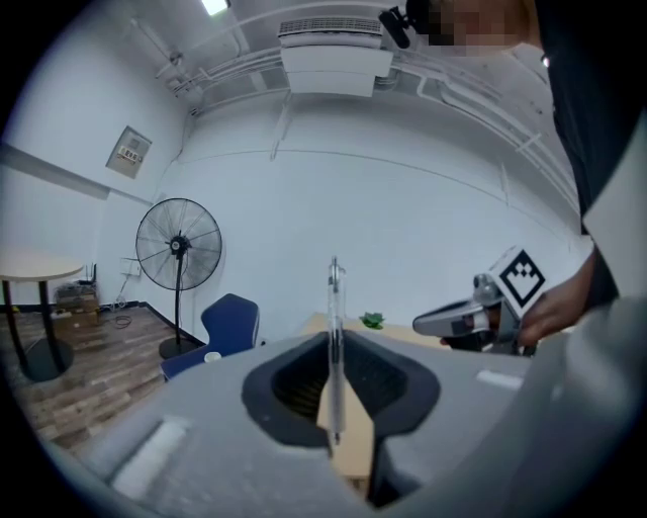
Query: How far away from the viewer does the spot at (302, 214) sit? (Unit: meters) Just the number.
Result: 1.253
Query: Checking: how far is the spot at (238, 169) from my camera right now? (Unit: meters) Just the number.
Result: 1.355
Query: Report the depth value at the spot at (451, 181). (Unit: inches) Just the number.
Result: 46.8
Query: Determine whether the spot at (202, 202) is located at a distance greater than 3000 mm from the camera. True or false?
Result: false
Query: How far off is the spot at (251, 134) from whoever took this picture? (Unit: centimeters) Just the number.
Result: 139.5
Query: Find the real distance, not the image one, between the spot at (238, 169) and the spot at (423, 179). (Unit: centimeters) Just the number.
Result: 186.6
